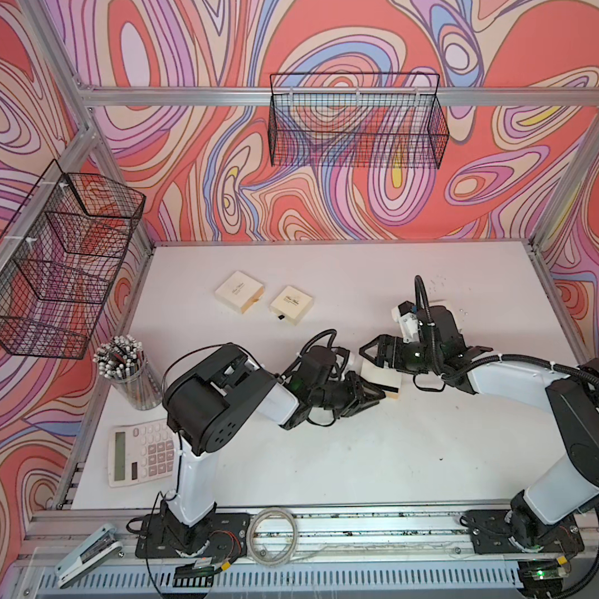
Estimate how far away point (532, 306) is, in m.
1.078
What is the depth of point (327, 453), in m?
0.844
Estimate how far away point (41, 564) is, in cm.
71.9
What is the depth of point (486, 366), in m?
0.641
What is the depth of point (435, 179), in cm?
110.9
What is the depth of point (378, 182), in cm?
111.7
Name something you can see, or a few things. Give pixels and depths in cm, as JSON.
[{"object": "small cream jewelry box", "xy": [291, 304], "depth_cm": 104.3}, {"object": "cream jewelry box", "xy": [240, 291], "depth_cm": 106.5}, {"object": "coiled clear cable", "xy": [291, 521], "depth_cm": 74.6}, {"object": "white stapler on rail", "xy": [104, 545], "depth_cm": 71.0}]
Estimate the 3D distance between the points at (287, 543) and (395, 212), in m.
0.857
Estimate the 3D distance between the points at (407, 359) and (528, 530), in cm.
33.3
